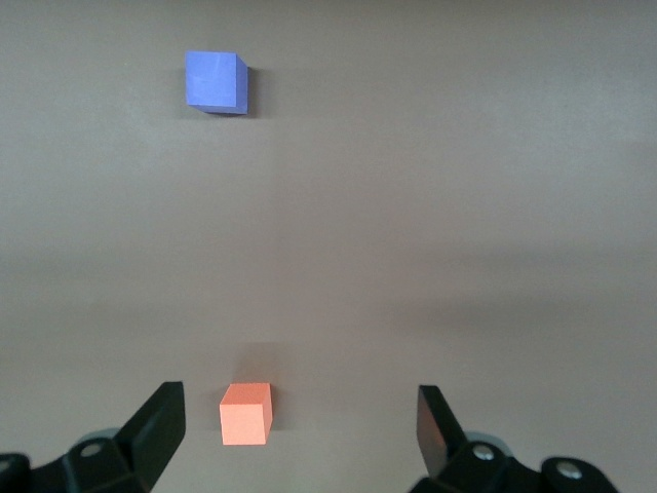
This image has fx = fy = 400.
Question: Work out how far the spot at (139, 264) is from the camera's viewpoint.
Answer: About 0.568m from the camera.

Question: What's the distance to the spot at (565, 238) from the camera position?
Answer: 0.555m or so.

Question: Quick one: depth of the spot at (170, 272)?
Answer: Roughly 0.570m.

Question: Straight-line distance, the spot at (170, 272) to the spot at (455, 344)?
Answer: It's about 0.428m.

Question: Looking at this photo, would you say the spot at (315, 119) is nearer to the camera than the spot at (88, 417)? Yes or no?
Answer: Yes.

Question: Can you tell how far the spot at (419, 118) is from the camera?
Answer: Close to 0.527m.

